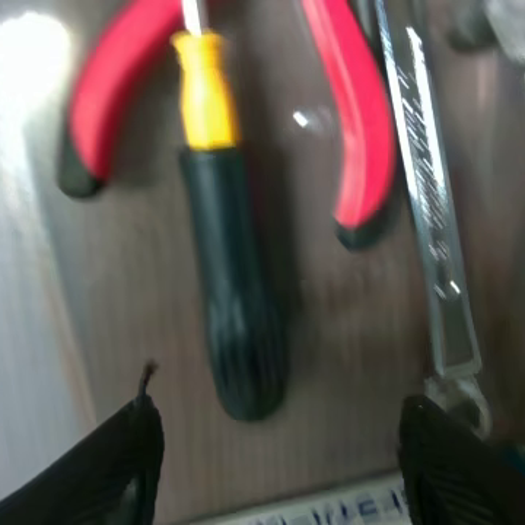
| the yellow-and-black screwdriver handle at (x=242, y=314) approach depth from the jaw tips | 3.3 cm |
